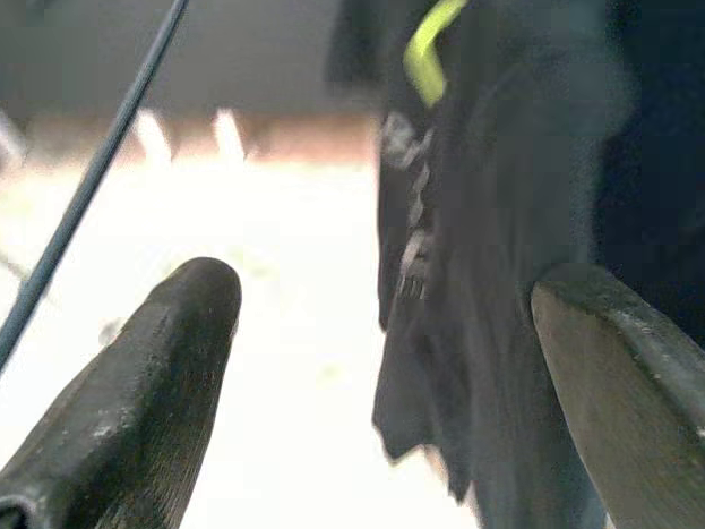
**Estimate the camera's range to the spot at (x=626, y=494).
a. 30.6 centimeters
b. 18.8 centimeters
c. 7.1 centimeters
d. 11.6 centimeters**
c

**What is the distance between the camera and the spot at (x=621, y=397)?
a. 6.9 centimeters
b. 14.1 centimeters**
a

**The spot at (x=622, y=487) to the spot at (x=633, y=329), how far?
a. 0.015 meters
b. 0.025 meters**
b

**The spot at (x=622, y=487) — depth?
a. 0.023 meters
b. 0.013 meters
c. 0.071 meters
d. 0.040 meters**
c

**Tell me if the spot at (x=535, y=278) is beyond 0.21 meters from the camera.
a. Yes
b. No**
b

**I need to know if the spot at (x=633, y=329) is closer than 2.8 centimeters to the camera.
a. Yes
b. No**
b

